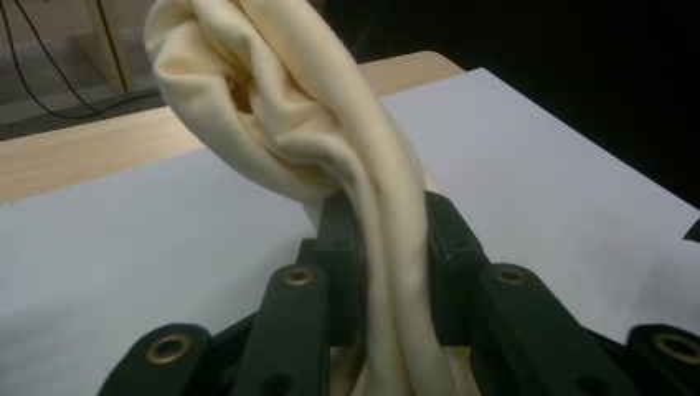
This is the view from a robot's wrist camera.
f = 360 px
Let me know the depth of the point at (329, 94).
About 90 mm.
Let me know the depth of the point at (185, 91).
About 94 mm.
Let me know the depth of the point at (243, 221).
About 292 mm.
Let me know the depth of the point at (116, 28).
About 1173 mm.
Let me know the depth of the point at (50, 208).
About 265 mm.
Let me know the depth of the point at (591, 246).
About 357 mm.
